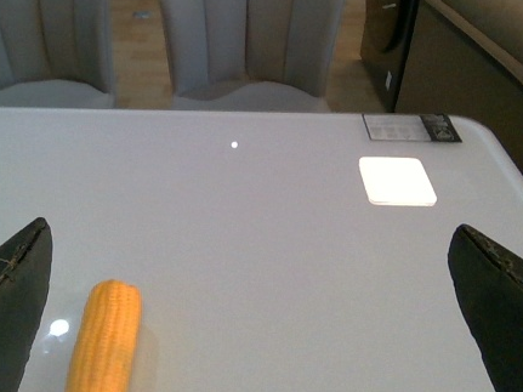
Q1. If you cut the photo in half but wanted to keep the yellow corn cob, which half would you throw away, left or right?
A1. Right.

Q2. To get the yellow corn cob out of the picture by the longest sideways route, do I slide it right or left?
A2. Right.

